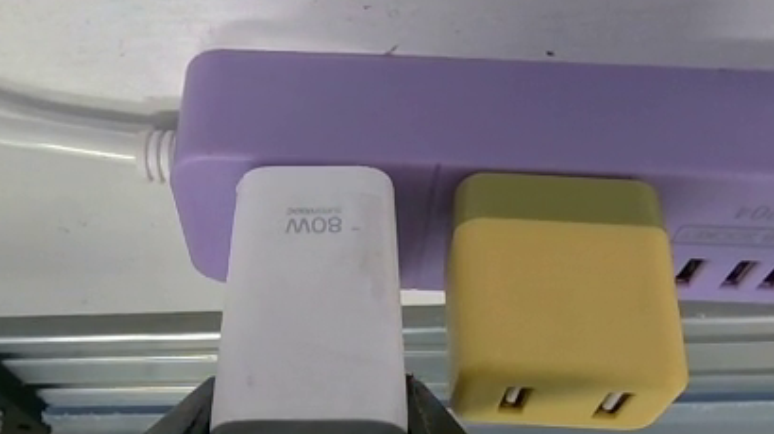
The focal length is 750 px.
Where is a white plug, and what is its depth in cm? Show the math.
Pixel: (308, 425)
Edges: (219, 354), (403, 354)
Size in the image = 403 - 219 = 184 px
True size ≈ 3.0 cm
Depth = focal length · true size / size in the image = 750 · 3.0 / 184 = 12.2 cm
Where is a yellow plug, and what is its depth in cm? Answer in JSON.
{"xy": [563, 302], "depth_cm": 12.9}
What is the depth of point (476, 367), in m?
0.13
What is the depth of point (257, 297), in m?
0.13
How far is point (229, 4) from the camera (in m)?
0.15
